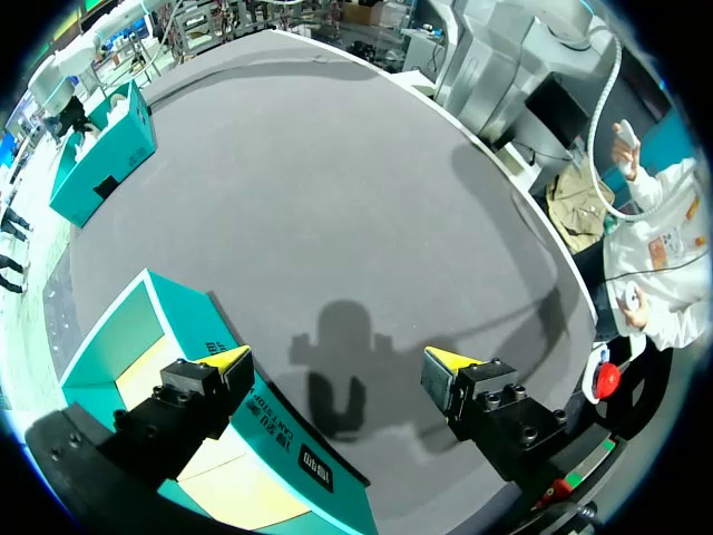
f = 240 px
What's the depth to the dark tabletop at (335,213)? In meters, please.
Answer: 0.350 m
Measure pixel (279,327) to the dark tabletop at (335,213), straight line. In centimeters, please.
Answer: 18.4 cm
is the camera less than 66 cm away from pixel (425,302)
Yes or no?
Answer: yes
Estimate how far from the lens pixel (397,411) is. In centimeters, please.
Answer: 27.7 cm
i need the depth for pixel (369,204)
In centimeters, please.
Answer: 35.9 cm
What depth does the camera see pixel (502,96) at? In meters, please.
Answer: 0.498 m
